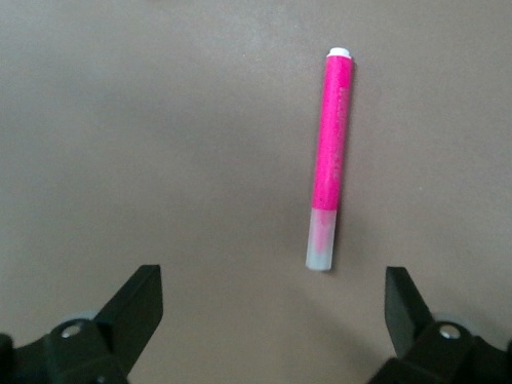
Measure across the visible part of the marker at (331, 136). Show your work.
Physical span ~ 13.5 cm
Edge pixels: (318, 270), (340, 49)
Span in the image = sqrt((340 - 318)**2 + (270 - 49)**2) = 222 px
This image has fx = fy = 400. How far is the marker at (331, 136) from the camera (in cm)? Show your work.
Distance from the camera = focal length * physical span / span in the image = 400 * 13.5 / 222 = 24.3 cm
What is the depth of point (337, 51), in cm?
24.3
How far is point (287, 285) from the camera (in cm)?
25.0
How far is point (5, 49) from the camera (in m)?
0.34
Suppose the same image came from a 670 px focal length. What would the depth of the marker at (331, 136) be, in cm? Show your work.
Distance from the camera = focal length * physical span / span in the image = 670 * 13.5 / 222 = 40.7 cm
